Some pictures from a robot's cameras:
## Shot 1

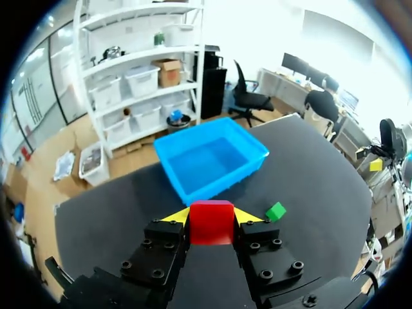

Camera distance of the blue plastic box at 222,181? Around 24.9 cm.
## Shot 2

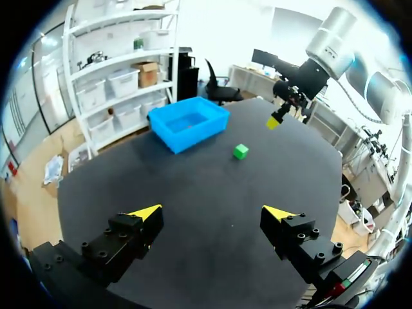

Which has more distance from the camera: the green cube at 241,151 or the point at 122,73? The point at 122,73.
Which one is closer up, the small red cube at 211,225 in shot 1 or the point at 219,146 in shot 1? The small red cube at 211,225 in shot 1.
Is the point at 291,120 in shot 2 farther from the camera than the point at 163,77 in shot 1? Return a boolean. False
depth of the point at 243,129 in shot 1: Around 36.0 cm.
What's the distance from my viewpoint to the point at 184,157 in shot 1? Around 36.0 cm.
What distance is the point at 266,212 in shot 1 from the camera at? Around 26.8 cm.
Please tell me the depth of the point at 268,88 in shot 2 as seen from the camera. Around 258.1 cm.
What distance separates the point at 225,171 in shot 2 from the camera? Around 36.1 cm.
